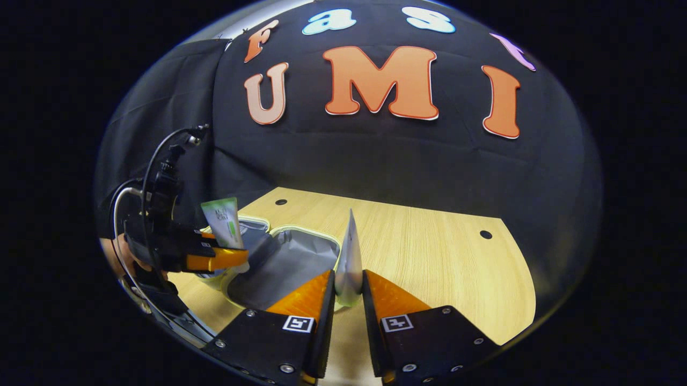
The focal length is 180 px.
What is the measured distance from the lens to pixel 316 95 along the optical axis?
503 mm

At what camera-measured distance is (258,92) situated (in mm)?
554

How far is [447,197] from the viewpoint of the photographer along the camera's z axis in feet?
1.87

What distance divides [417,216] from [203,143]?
4.060 ft

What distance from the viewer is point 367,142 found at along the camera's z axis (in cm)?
56.2

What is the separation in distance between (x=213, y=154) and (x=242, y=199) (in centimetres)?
41.1

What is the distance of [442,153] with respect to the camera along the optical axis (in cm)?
47.7

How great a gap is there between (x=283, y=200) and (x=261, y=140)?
0.35m

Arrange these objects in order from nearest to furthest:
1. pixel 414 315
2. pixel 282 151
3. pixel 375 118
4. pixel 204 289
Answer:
pixel 414 315 → pixel 204 289 → pixel 375 118 → pixel 282 151

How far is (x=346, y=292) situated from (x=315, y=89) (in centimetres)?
67.4

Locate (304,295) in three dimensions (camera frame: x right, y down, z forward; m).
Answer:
(-0.025, 0.066, 0.105)

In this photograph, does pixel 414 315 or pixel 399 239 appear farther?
pixel 399 239

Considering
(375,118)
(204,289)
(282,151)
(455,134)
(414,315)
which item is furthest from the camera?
(282,151)

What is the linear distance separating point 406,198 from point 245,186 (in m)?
0.93

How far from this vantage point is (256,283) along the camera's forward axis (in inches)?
13.04

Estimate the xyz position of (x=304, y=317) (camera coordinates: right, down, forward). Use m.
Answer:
(-0.019, 0.062, 0.072)

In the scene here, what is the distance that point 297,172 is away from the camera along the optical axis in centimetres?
77.4

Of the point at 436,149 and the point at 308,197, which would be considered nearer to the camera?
the point at 436,149

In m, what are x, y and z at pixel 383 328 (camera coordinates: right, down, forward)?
(0.019, 0.063, 0.062)

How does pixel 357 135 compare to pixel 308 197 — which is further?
pixel 308 197

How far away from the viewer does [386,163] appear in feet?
1.93

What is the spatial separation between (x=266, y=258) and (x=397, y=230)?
0.40m

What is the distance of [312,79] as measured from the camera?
1.512 feet
